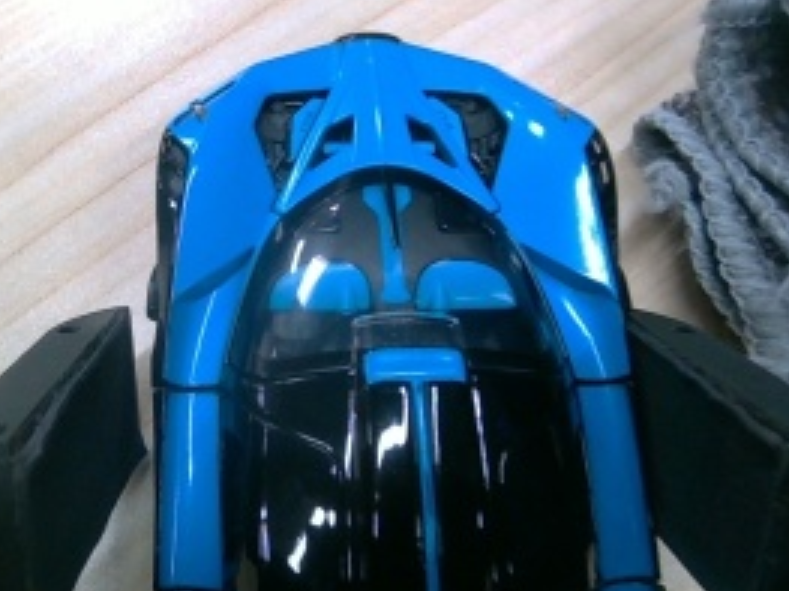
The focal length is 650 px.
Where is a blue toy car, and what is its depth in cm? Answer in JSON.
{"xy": [403, 523], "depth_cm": 6.5}
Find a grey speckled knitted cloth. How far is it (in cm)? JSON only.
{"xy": [787, 154], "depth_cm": 10.4}
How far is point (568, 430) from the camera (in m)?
0.073
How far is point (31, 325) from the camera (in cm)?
11.1
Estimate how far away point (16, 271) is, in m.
0.114
